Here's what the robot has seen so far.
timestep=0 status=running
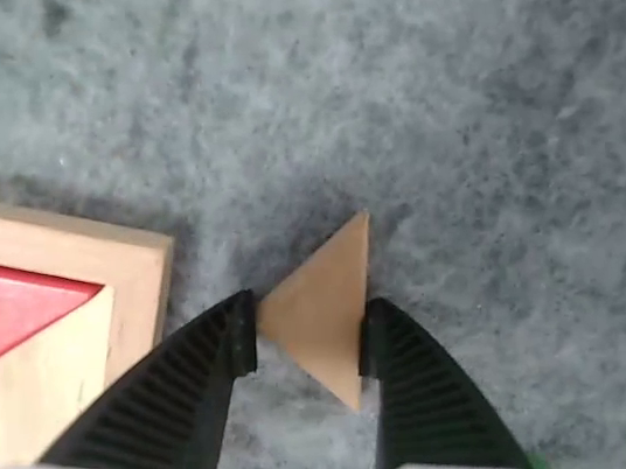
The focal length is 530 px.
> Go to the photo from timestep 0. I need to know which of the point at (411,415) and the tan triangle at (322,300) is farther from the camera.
tan triangle at (322,300)
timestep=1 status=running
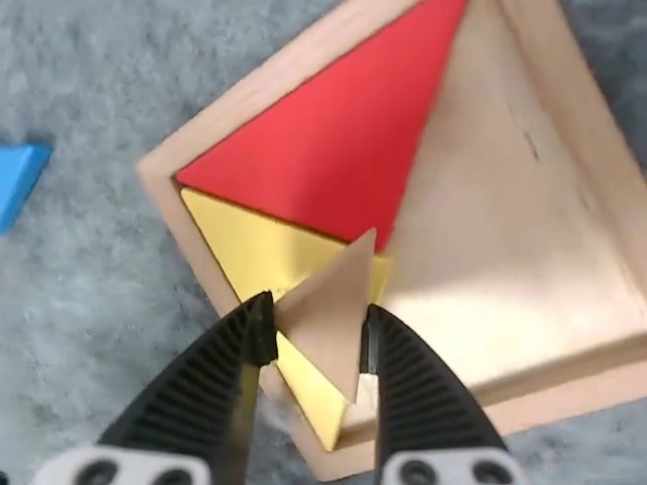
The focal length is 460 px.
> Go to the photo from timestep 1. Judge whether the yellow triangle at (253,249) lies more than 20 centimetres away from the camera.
No.
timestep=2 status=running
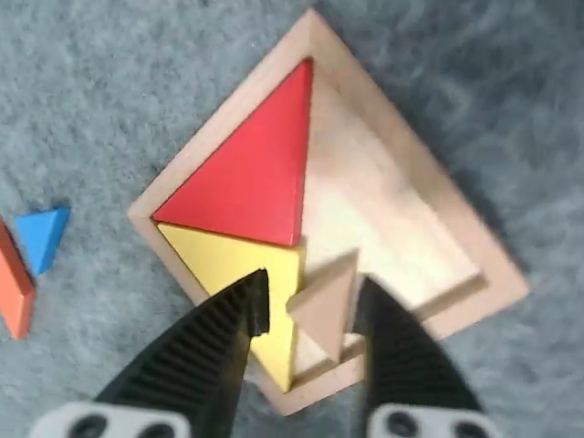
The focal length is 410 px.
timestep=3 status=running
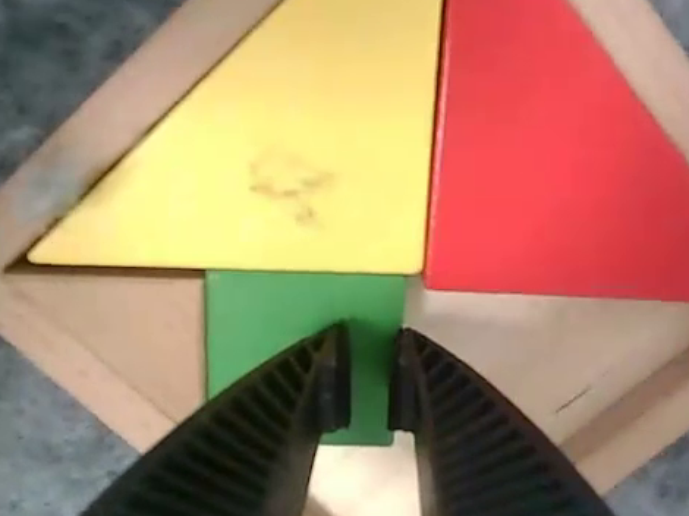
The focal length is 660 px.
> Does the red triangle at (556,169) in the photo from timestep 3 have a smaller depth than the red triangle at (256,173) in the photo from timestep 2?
Yes.
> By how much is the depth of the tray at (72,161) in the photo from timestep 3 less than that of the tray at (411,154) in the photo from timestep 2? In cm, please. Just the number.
2.7
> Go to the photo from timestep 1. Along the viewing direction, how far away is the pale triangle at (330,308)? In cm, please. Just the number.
11.2
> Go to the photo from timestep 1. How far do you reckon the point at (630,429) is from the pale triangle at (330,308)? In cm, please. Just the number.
9.1
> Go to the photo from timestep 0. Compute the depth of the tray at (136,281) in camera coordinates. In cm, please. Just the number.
10.9
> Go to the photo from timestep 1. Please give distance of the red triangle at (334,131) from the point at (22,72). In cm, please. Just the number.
13.9
